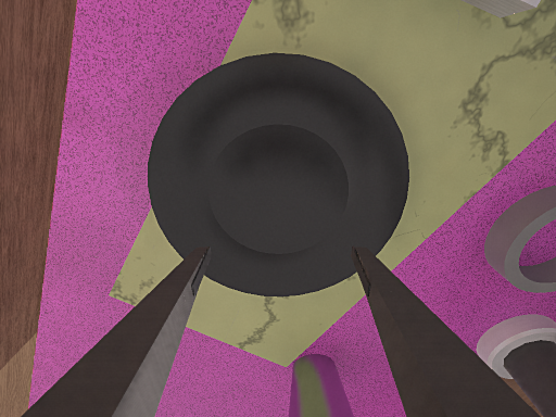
Q: Do I correct left or right to get aligned with the spot at pixel (414, 55)?
A: right
Q: How far laterally do the gripper fingers have to travel to be aligned with the roll of tape at (515, 237) in mm? No need to be exact. Leave out the unit. Use signs: + is right.
A: +196
Q: Sighting down the gripper, is the plate at (278, 173) within 10 mm of that line?
A: no
